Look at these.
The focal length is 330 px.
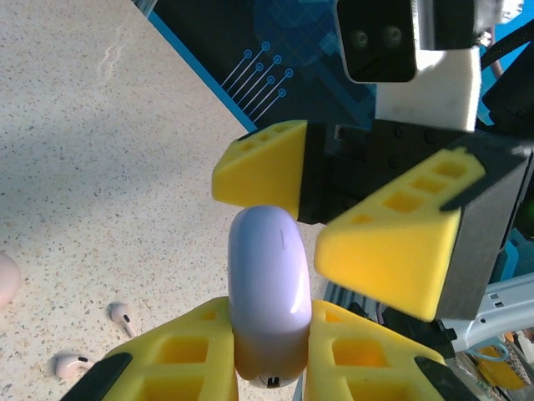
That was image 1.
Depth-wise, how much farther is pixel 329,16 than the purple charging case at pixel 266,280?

542 mm

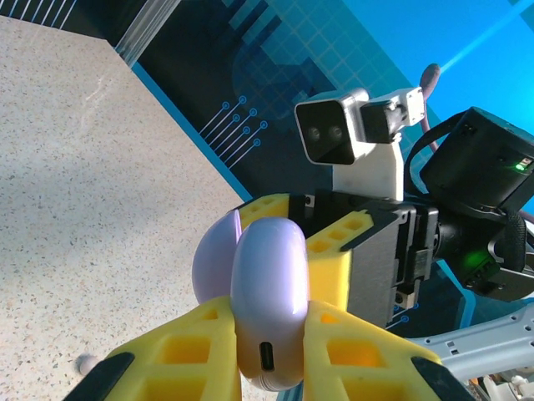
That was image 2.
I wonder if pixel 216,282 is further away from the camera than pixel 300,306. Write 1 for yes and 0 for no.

1

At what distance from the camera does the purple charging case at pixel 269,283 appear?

78 mm

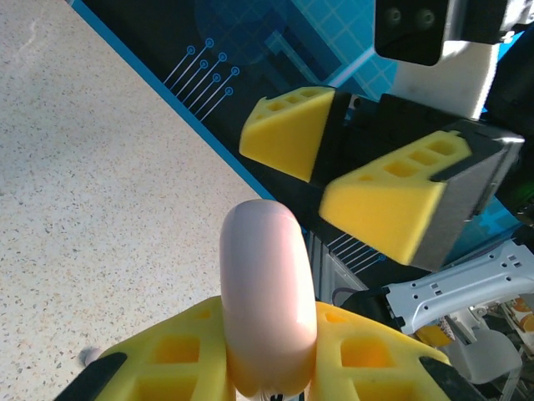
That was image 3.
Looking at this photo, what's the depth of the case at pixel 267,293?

63 mm

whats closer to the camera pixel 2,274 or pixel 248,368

Pixel 248,368

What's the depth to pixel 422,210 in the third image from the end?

91 mm

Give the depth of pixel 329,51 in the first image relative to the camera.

638 mm

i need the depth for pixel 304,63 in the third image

635 mm

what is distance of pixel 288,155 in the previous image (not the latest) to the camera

732 mm

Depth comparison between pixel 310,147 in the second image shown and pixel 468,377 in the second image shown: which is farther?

Pixel 468,377 in the second image shown

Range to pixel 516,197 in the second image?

223 mm

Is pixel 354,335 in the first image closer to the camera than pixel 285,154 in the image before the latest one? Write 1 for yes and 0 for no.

1

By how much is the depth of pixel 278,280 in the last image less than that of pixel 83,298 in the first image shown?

220 mm

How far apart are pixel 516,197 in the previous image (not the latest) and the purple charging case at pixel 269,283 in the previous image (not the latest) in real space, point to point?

227 mm

